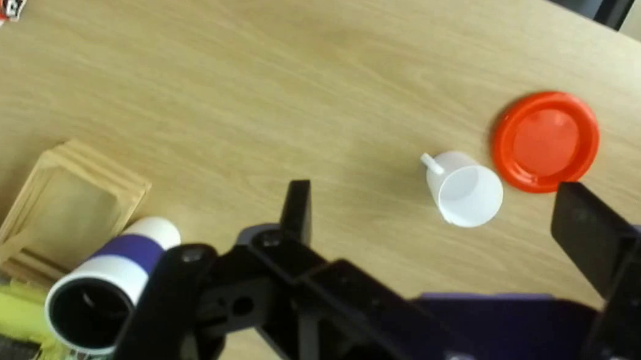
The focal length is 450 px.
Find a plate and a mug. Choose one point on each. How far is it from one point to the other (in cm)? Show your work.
Plate: at (545, 142), depth ~ 56.9 cm
Mug: at (468, 195), depth ~ 50.6 cm
Difference across the image ~ 12.9 cm
Depth difference = 56.9 - 50.6 = 6.3 cm
Total distance = sqrt(difference across the image**2 + depth difference**2) = sqrt(12.9**2 + 6.3**2) = 14.4 cm
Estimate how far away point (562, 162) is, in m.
0.577
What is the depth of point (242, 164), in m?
0.565
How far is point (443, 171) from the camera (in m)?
0.499
